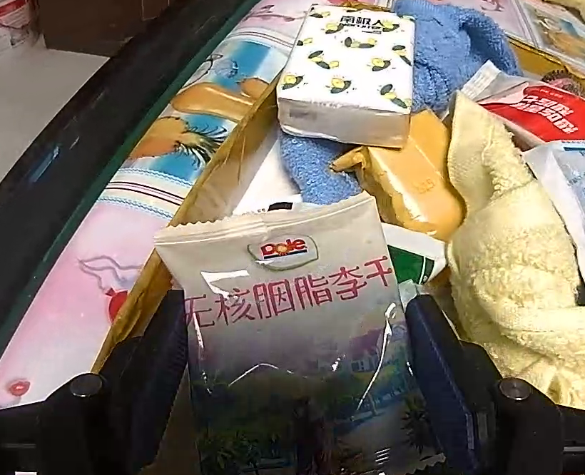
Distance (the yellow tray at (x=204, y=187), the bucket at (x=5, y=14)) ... 177 centimeters
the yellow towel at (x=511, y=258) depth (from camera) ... 13 centimeters
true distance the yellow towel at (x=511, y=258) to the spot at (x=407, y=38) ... 11 centimeters
